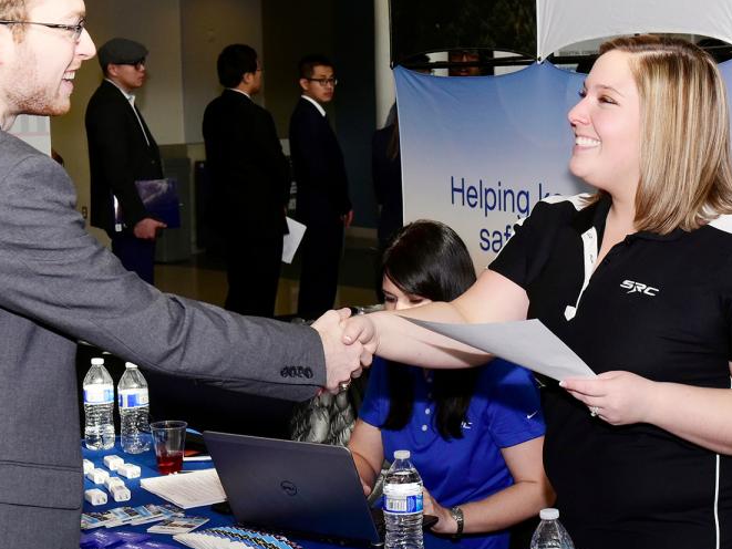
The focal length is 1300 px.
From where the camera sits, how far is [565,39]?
4153 mm

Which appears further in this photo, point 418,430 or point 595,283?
point 418,430

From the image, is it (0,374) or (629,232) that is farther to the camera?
(629,232)

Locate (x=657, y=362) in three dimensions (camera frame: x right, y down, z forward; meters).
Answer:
(0.46, 0.14, 2.02)

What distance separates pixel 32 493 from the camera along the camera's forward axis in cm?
168

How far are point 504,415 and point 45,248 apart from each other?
4.52 ft

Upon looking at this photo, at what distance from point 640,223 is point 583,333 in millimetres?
204

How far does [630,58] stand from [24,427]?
1.12m

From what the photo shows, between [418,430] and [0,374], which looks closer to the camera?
[0,374]

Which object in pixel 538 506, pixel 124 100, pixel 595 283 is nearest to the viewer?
pixel 595 283

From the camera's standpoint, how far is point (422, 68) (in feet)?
17.1

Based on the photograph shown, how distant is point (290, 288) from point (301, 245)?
4.13 ft

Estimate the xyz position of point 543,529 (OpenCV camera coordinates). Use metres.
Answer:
(0.27, 0.39, 2.00)

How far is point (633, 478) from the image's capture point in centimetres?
205

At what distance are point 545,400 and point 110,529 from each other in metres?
0.92

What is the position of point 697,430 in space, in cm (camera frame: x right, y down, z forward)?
(50, 24, 195)

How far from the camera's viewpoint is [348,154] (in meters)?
14.4

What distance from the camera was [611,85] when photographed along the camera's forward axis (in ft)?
6.96

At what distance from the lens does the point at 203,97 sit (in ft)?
44.6

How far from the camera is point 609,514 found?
207 centimetres

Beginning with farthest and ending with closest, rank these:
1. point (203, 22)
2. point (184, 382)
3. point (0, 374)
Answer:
point (203, 22) > point (184, 382) > point (0, 374)

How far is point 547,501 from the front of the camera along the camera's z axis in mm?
2831

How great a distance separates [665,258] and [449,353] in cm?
55
